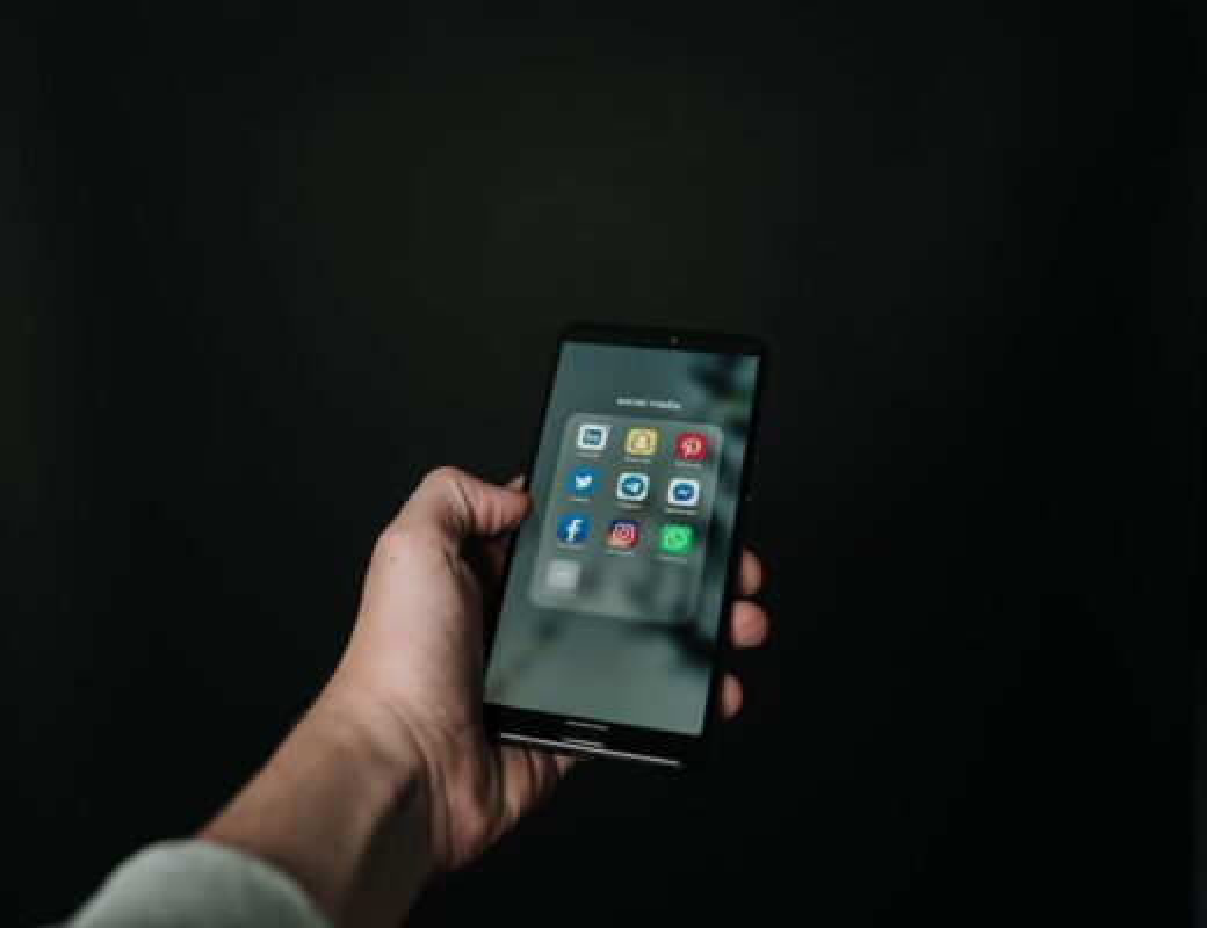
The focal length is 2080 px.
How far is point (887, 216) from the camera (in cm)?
92.8
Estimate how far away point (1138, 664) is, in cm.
91.6
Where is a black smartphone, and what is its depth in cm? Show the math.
Pixel: (625, 544)
Edges: (583, 752), (671, 335)
Size in pixels = sqrt((671 - 583)^2 + (752 - 335)^2) = 426 px
Physical size ≈ 15.2 cm
Distance from the camera = focal length * physical size / size in pixels = 2080 * 15.2 / 426 = 74.2 cm
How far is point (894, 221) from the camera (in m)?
0.93
